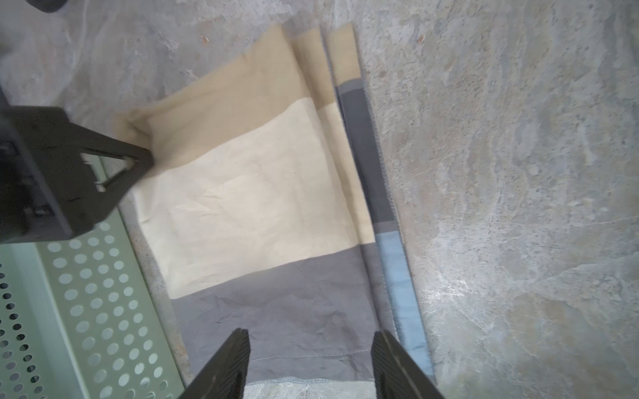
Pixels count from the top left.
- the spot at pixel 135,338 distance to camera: 238 millimetres
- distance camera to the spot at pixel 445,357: 179 millimetres
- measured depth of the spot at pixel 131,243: 270 millimetres
